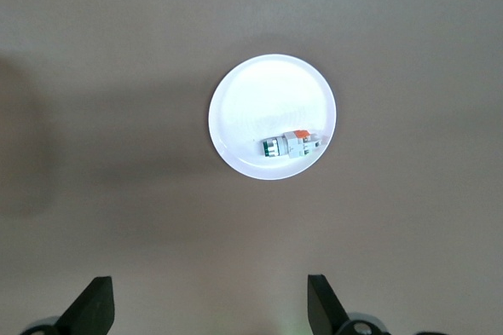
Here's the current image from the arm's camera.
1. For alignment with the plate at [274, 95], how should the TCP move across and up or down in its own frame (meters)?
0.076 meters to the right, 0.118 meters up.
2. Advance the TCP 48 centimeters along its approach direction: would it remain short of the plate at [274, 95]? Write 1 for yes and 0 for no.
0
